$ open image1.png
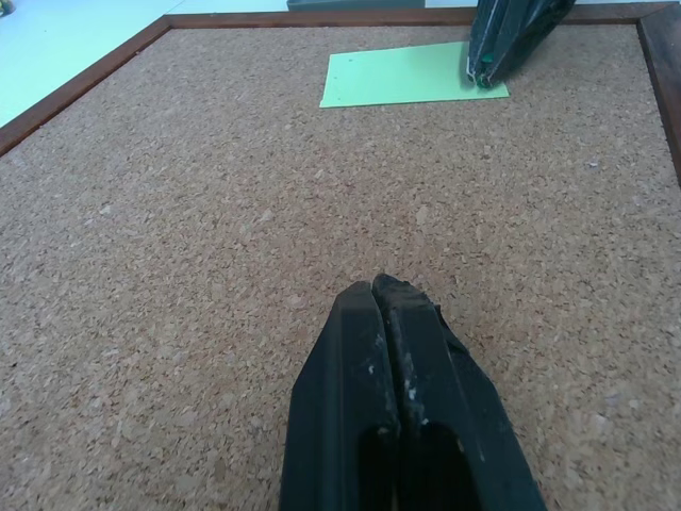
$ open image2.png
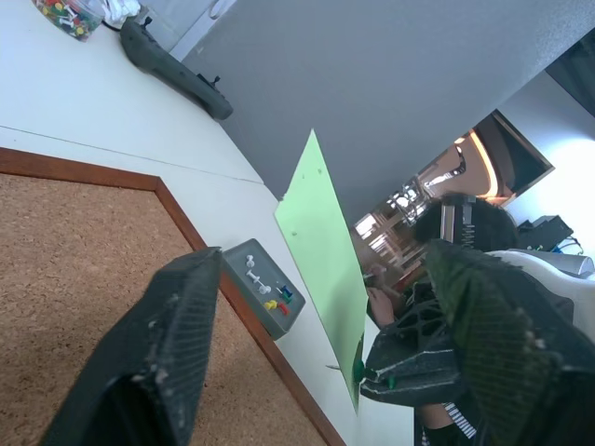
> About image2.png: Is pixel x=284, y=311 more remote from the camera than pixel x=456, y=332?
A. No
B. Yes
B.
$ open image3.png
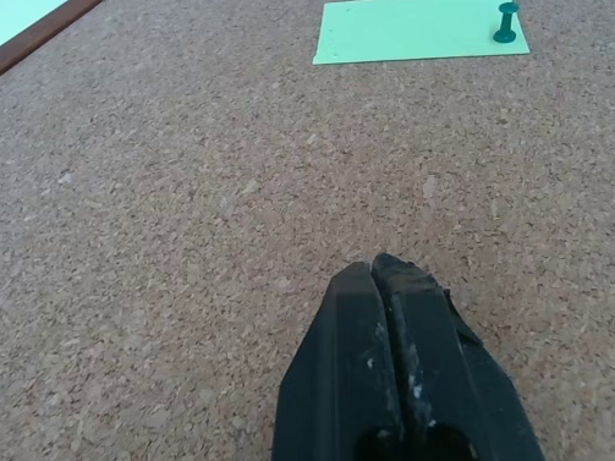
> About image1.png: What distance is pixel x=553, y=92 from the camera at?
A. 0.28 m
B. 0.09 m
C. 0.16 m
C.
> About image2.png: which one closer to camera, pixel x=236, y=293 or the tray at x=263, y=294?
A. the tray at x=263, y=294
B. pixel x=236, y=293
B.
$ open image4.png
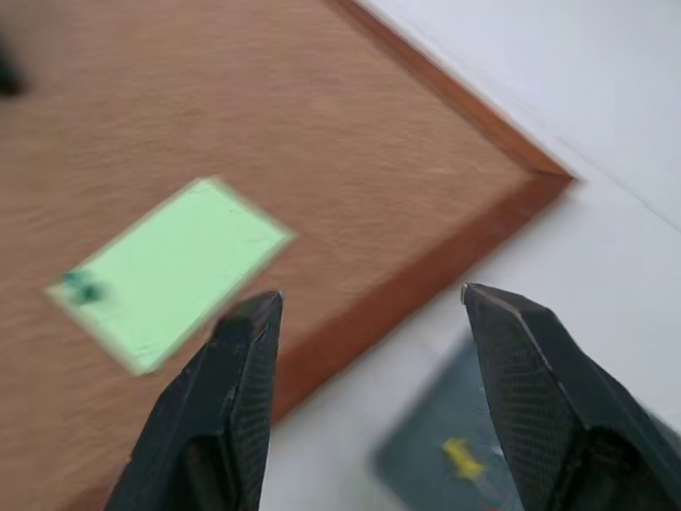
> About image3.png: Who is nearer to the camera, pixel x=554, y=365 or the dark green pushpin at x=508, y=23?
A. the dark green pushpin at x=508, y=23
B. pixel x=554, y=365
B.
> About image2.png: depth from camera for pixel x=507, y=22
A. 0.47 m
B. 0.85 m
B.
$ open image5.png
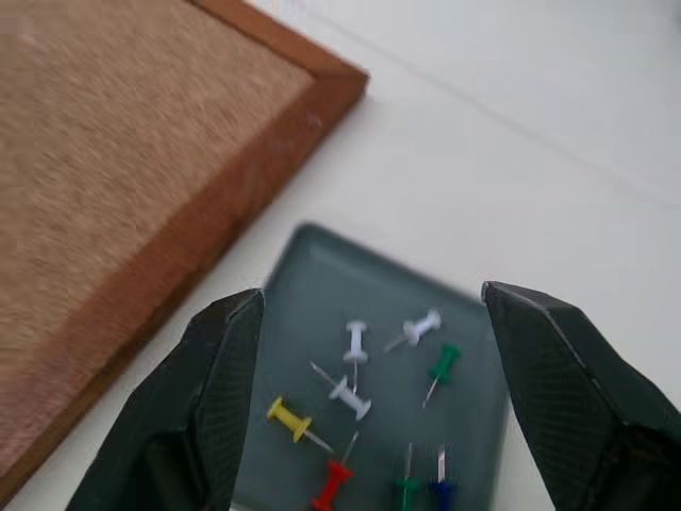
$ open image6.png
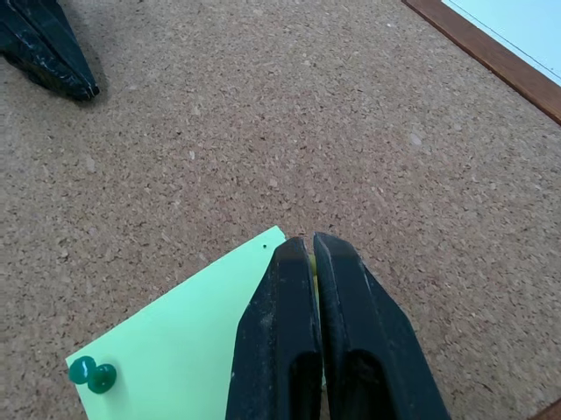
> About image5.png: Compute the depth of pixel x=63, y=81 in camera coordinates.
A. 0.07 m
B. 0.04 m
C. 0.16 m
C.
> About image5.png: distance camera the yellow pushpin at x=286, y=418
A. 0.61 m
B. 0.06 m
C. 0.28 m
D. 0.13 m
D.
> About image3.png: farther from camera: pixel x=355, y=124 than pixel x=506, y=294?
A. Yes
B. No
A.
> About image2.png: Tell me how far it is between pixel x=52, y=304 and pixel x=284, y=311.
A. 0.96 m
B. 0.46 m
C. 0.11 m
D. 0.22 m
D.
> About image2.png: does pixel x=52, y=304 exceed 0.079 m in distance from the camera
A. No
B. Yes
B.
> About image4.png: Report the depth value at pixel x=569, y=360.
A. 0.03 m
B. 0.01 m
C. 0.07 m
C.
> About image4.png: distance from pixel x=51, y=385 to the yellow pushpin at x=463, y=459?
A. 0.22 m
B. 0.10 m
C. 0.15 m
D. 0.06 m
C.
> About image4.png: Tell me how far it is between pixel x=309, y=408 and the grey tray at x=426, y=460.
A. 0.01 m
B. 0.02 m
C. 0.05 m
C.
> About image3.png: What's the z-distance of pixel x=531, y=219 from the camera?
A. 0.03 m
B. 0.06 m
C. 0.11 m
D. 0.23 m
C.
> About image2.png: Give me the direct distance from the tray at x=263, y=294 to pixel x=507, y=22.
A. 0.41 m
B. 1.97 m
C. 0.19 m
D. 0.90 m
D.
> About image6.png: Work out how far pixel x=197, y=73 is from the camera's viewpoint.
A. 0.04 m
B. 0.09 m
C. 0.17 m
C.
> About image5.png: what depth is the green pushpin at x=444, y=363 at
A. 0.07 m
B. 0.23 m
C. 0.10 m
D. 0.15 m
D.
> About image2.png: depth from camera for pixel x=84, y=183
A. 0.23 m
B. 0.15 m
A.
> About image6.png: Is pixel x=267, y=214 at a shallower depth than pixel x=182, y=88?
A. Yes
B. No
A.
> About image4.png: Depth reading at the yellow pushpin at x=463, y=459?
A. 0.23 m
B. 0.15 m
B.
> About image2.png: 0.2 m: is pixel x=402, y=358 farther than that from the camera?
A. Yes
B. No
B.
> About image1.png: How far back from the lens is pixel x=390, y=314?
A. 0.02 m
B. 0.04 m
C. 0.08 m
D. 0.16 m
C.
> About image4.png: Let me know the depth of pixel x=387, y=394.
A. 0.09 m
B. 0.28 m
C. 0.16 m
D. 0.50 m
C.
